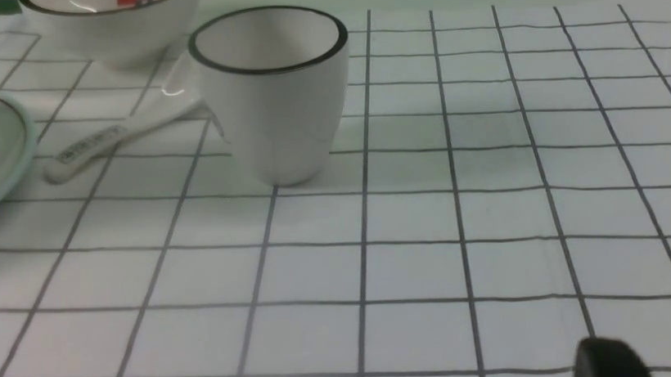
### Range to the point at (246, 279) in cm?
34.5

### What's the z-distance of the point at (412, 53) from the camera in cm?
52.2

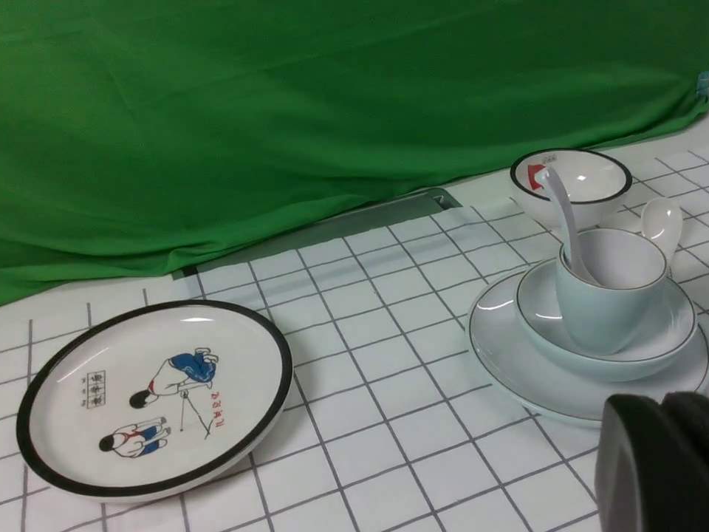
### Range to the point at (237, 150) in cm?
63.7

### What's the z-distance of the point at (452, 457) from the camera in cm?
44.1

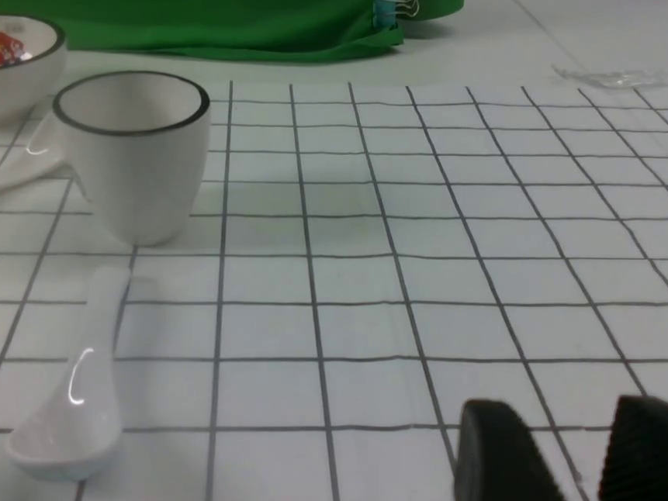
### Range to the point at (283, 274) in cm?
37.6

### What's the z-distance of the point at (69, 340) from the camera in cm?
32.4

